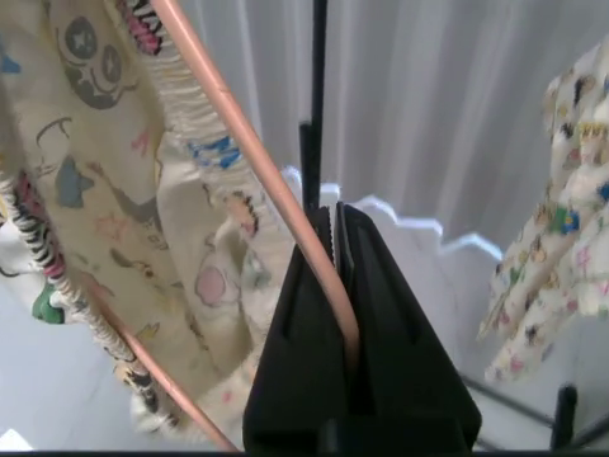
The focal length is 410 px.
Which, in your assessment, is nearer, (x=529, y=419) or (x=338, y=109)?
(x=529, y=419)

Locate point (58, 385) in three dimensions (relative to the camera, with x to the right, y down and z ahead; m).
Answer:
(-0.674, 0.430, 1.100)

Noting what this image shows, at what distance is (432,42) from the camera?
3.534ft

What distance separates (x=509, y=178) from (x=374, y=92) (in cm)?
47.9

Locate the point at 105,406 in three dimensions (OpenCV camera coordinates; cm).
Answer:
(-52.7, 47.2, 106.8)

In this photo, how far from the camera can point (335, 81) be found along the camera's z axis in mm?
1286

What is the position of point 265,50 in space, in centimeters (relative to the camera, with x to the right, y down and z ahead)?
(-12.6, -57.4, 131.1)

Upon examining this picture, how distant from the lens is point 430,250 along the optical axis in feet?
4.708

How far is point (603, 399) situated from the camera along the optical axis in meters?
1.087

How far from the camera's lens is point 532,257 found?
2.030ft

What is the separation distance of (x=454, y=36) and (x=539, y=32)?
192mm

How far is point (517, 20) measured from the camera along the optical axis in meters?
0.953

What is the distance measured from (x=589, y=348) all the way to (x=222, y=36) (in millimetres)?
1479

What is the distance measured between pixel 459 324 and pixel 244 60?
109.1 centimetres

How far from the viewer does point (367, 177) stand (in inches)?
58.95

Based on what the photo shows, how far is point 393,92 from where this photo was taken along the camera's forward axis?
1.229 m

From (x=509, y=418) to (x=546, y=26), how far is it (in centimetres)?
96.2

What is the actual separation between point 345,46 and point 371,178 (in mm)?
480

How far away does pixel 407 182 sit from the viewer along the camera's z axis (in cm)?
143.0

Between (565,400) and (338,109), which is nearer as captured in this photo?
(565,400)
